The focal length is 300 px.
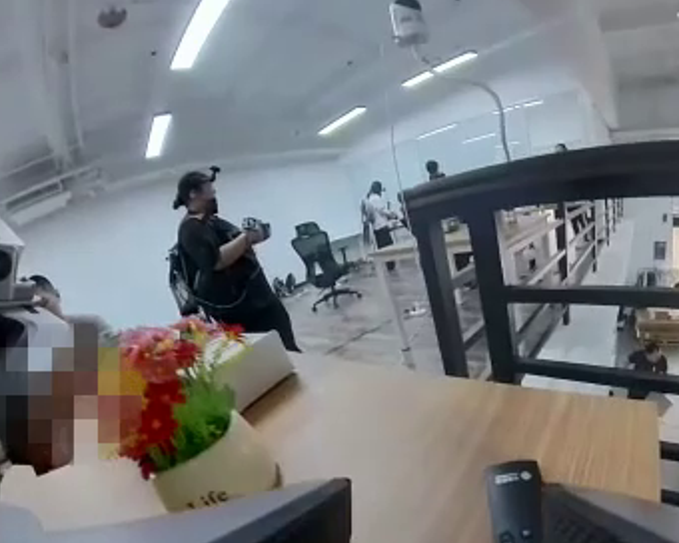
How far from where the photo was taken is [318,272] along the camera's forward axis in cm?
463.6

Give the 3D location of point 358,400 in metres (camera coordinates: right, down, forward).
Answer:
(0.019, 0.170, 0.382)

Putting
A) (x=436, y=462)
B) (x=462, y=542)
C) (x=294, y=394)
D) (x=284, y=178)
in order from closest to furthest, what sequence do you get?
(x=462, y=542) → (x=436, y=462) → (x=294, y=394) → (x=284, y=178)

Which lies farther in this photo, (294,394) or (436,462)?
(294,394)

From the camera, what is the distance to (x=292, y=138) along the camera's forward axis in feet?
20.32

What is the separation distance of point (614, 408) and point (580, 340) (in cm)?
152.8

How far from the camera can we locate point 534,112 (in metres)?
3.93

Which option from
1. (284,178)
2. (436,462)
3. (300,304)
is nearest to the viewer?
(436,462)

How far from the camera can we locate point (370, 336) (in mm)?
2726

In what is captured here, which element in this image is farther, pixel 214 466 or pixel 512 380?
pixel 512 380

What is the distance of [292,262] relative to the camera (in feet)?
21.32

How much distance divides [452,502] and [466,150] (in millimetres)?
5490

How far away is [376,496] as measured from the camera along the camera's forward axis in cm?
22.0

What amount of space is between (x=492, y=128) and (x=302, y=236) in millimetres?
3419

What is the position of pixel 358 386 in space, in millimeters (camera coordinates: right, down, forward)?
(22, 164, 420)

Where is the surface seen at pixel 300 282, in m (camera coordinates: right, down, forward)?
(-0.812, 0.220, 6.584)

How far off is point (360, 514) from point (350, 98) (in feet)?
22.02

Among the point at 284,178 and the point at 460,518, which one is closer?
the point at 460,518

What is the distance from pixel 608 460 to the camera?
0.15 m

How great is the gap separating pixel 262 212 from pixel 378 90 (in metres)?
3.15

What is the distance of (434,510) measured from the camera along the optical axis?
0.18 m

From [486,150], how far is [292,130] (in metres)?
3.72

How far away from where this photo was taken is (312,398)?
0.43 metres
